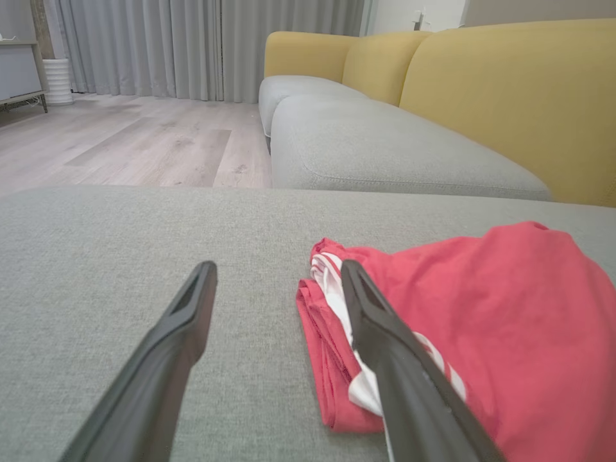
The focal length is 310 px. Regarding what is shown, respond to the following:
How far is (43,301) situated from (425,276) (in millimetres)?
250

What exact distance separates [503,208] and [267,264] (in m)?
0.337

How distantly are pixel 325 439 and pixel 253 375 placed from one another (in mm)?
48

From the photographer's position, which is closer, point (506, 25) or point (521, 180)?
point (521, 180)

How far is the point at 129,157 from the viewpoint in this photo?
1526 mm

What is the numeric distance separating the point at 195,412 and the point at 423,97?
4.907ft

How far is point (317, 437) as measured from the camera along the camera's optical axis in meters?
0.143

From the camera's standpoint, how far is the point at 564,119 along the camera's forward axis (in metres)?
0.744

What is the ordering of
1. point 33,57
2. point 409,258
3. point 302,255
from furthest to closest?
point 33,57
point 302,255
point 409,258

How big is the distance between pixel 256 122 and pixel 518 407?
8.547 ft

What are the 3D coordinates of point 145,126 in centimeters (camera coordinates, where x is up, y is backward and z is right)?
(73.3, -210.7, -112.5)

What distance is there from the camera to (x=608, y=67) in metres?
0.660

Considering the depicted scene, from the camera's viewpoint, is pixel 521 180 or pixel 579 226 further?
pixel 521 180

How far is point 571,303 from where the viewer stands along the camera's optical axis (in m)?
0.182

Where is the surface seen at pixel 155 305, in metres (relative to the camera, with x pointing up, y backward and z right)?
(-0.050, -0.197, -0.101)

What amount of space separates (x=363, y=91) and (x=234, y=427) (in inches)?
85.70

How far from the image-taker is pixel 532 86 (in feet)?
2.754

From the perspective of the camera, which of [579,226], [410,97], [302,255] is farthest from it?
[410,97]

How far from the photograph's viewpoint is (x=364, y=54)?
6.877 ft

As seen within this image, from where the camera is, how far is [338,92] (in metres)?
1.558

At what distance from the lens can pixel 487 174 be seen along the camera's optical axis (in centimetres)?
67.5

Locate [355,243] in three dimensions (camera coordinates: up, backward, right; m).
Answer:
(-0.012, -0.289, 0.043)

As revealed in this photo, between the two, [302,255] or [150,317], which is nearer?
[150,317]
